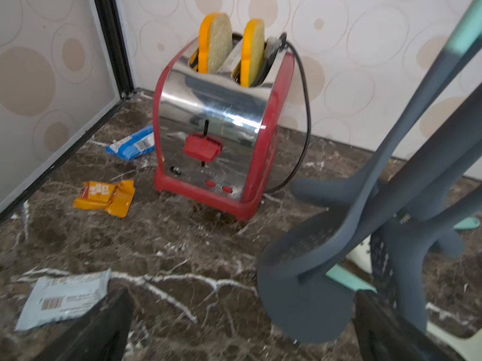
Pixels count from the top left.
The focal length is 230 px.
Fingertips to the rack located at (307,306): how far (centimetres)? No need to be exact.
27

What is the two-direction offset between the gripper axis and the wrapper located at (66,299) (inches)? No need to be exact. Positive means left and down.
[8, 6]

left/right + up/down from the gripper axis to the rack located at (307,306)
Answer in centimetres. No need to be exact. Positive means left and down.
[-9, 21]

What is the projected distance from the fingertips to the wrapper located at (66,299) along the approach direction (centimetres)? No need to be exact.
12

